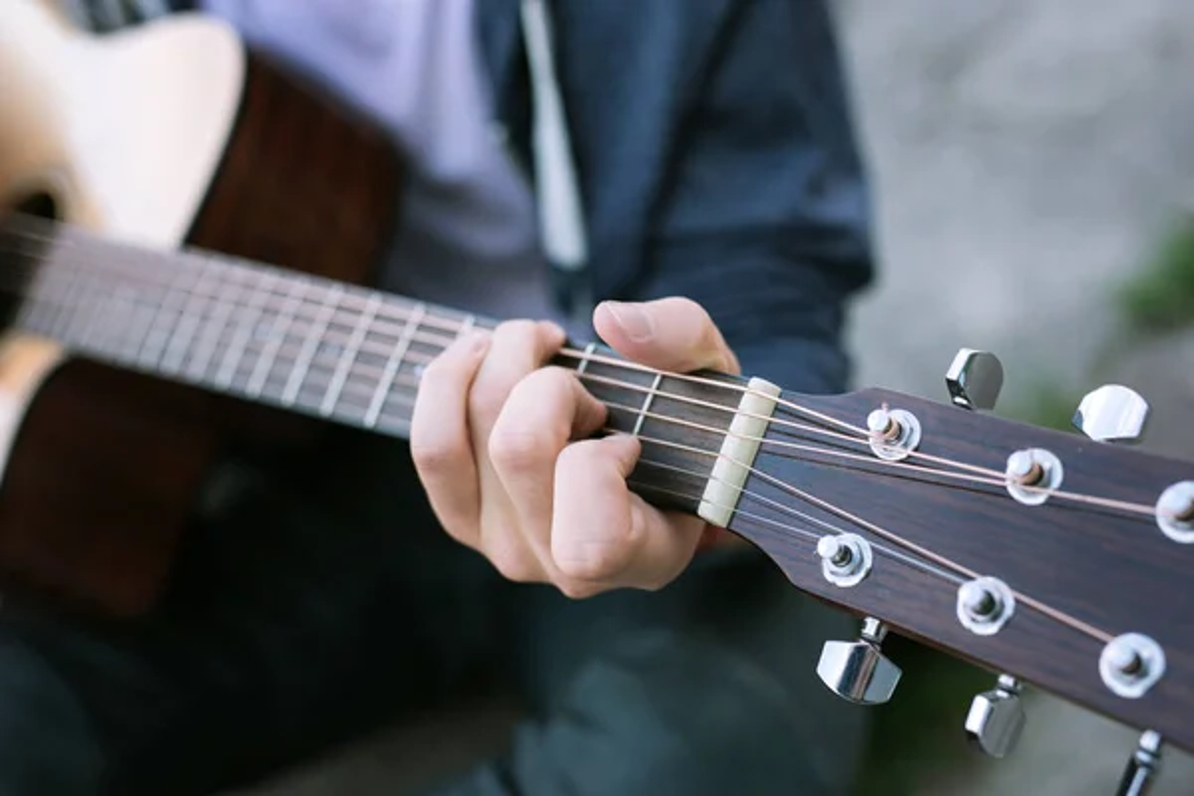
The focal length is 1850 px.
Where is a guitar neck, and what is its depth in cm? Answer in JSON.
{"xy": [237, 327], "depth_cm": 71.7}
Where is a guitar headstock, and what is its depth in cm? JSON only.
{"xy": [990, 546], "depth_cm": 49.7}
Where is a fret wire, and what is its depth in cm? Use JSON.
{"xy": [395, 365], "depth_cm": 64.1}
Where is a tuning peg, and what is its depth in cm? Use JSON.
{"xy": [860, 667], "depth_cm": 50.8}
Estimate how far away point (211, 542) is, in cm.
84.1
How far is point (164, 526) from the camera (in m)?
0.822
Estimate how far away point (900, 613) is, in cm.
50.5
